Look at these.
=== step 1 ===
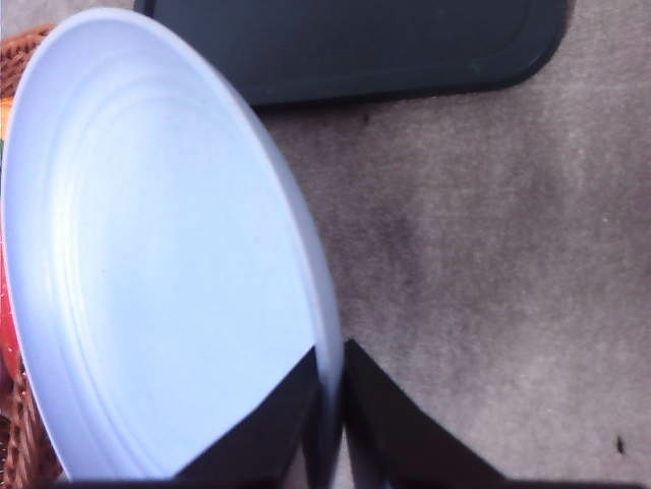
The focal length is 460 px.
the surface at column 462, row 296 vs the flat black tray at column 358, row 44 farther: The flat black tray at column 358, row 44.
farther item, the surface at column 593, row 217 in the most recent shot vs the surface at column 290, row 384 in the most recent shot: The surface at column 593, row 217 in the most recent shot.
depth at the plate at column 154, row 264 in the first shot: 0.18 meters.
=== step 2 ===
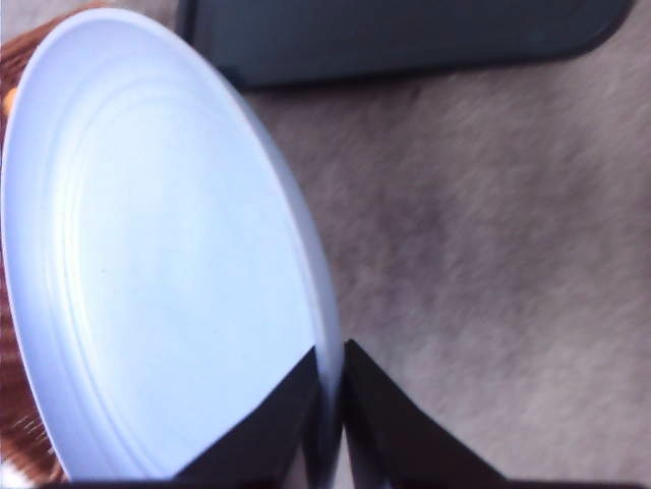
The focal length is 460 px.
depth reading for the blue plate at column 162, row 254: 0.18 meters.
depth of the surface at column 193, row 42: 0.30 meters.
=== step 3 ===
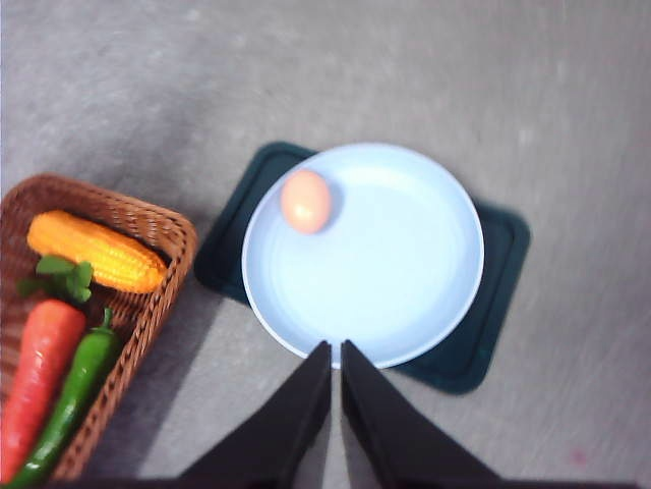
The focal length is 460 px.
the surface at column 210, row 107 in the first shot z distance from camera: 0.13 meters.
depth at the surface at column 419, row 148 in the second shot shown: 0.21 meters.
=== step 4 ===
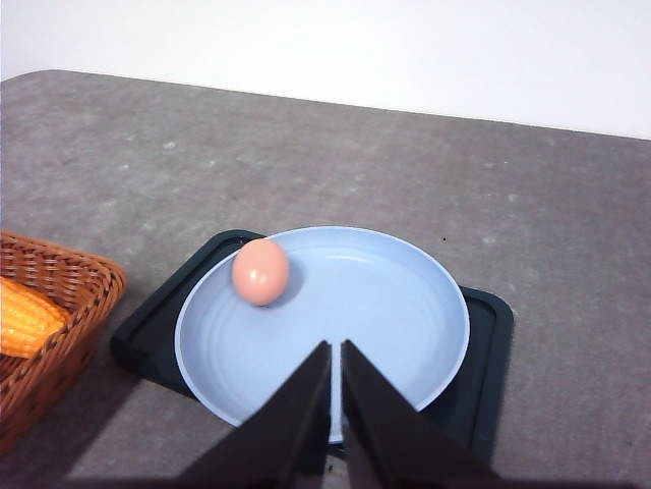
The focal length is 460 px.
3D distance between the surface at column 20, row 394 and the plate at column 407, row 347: 0.23 meters.
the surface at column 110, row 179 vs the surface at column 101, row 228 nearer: The surface at column 101, row 228.
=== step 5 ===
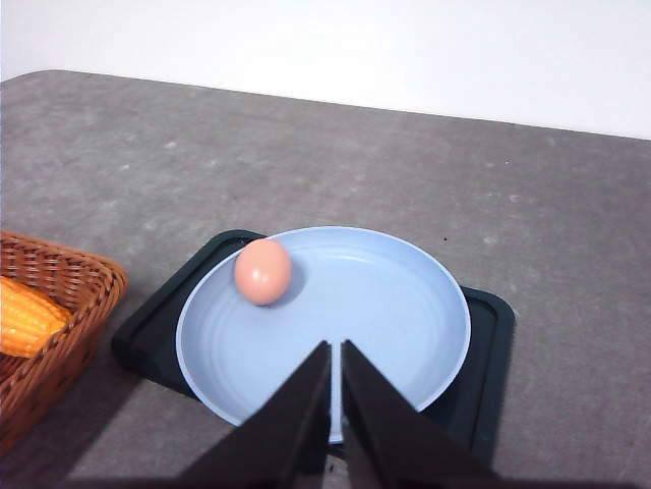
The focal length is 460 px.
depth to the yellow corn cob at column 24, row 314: 0.29 meters.
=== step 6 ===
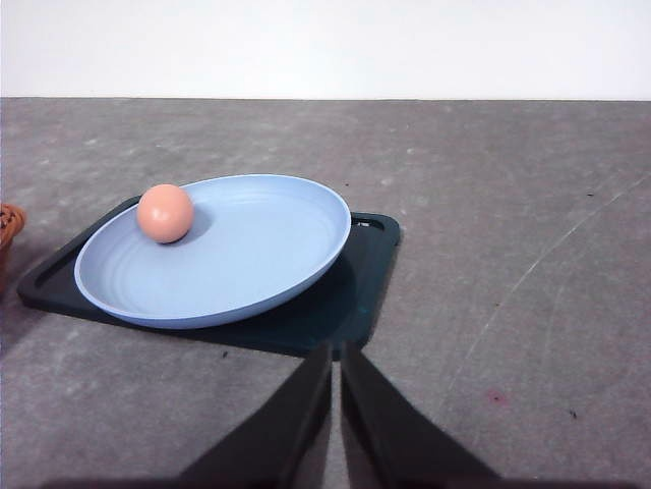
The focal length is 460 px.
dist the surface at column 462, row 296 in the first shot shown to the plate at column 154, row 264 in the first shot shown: 0.13 meters.
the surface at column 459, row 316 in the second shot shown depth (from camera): 0.19 meters.
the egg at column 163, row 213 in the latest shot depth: 0.36 meters.
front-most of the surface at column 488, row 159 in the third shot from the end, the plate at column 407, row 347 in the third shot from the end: The plate at column 407, row 347 in the third shot from the end.
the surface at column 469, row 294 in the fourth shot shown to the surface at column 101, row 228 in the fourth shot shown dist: 0.35 meters.
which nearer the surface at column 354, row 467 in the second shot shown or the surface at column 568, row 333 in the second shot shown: The surface at column 354, row 467 in the second shot shown.
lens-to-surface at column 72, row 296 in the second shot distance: 0.22 meters.
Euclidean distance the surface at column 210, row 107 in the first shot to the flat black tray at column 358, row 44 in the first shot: 0.11 meters.
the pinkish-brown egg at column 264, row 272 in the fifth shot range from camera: 0.34 meters.
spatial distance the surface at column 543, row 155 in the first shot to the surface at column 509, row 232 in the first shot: 0.03 meters.
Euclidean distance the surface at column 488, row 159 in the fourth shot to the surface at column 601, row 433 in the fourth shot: 0.35 meters.
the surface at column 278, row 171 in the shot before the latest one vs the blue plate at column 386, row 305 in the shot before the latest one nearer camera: The blue plate at column 386, row 305 in the shot before the latest one.
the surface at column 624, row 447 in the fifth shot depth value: 0.27 meters.
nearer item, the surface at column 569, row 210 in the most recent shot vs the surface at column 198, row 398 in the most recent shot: The surface at column 198, row 398 in the most recent shot.
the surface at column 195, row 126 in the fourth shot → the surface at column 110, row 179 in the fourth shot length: 0.16 meters.
